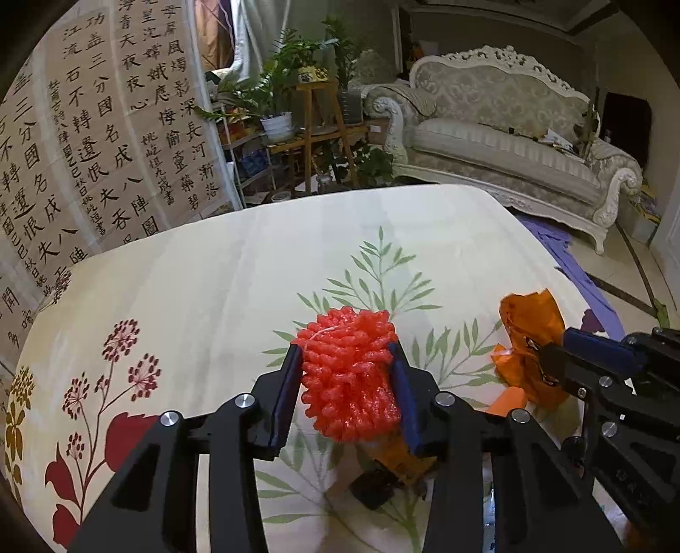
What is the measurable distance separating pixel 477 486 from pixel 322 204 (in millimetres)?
311

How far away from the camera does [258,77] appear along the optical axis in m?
0.93

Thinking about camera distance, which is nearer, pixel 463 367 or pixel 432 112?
pixel 463 367

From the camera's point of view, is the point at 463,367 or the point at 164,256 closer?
the point at 463,367

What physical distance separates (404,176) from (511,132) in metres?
0.82

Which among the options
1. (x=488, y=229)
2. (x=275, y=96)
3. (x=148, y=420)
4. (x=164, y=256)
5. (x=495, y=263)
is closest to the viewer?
(x=148, y=420)

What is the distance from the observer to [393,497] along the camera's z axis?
101 millimetres

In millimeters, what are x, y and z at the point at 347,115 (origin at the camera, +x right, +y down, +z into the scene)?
(16, -898, 1167)

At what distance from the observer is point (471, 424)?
6.3cm

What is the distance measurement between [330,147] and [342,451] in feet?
4.66

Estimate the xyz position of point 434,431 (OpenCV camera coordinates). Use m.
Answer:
(0.028, 0.044, 0.067)

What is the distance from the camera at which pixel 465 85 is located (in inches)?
55.52

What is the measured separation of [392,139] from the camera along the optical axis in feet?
4.82

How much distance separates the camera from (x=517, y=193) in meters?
1.24

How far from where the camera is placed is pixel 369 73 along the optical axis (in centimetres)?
252.9

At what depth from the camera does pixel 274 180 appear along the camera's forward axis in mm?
1456

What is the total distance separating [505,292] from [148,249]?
1.400ft
